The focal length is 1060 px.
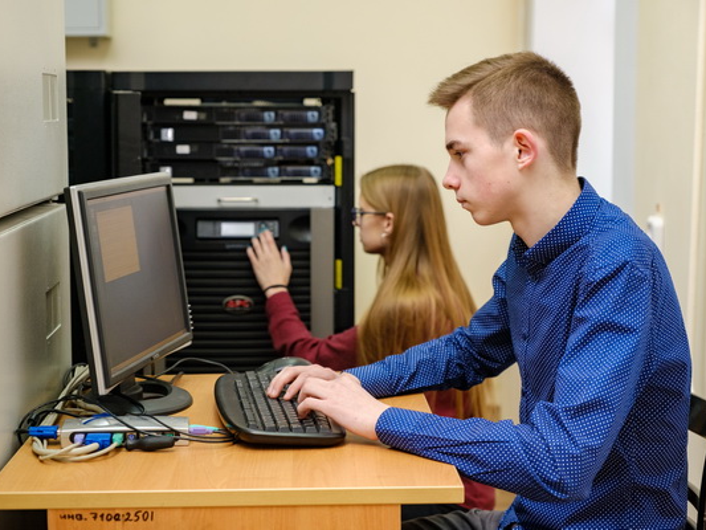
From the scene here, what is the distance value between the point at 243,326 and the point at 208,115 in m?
0.51

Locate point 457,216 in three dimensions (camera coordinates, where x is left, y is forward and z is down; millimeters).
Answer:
(-348, 3523, -161)

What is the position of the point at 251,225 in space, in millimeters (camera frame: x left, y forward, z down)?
(244, 2526, -93)

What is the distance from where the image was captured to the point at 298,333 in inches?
96.9

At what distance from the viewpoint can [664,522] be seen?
5.09 feet

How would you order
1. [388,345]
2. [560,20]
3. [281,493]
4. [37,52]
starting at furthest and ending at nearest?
[560,20]
[388,345]
[37,52]
[281,493]

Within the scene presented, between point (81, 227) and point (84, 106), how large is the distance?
1004 millimetres

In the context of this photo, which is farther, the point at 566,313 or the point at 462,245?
the point at 462,245

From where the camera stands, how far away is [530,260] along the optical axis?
1.64 metres

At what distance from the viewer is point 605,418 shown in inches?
55.8

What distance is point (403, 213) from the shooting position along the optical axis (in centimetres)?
256

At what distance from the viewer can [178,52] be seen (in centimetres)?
340

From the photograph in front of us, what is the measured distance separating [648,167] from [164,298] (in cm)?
160

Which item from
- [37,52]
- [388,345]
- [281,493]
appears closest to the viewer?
[281,493]

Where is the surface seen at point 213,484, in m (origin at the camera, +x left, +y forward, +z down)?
(0.19, 1.44, 0.30)

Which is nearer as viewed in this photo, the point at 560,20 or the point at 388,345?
the point at 388,345

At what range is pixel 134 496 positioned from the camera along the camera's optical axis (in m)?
1.41

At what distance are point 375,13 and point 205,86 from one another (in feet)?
3.56

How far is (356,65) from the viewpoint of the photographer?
3.43 m

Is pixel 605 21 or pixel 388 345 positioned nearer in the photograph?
pixel 388 345

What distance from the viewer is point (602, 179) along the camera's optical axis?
3.46 m

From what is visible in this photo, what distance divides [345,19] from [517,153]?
193 centimetres

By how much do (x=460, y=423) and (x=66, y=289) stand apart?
2.84 ft
